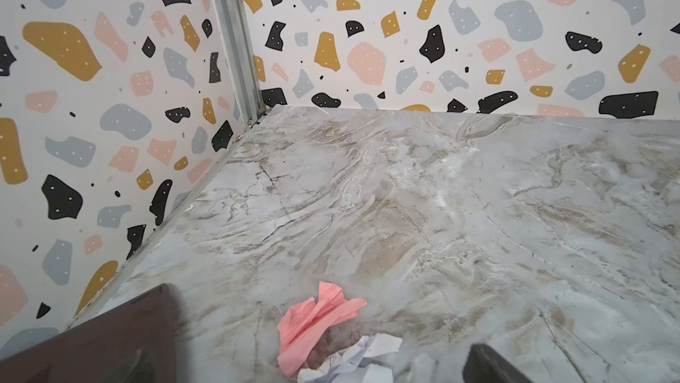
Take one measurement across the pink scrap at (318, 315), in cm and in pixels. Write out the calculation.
True span ≈ 5.9 cm
Opposite edges: (279, 353), (343, 293)
Span in pixels = sqrt((343 - 279)^2 + (353 - 293)^2) = 88 px
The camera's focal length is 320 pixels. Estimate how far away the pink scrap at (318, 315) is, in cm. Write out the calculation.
Depth = focal length * true span / span in pixels = 320 * 5.9 / 88 = 21.5 cm
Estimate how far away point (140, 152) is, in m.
0.37
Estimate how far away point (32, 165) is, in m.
0.27
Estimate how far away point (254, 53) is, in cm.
51.9
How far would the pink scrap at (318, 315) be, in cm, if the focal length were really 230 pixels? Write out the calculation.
Depth = focal length * true span / span in pixels = 230 * 5.9 / 88 = 15.4 cm
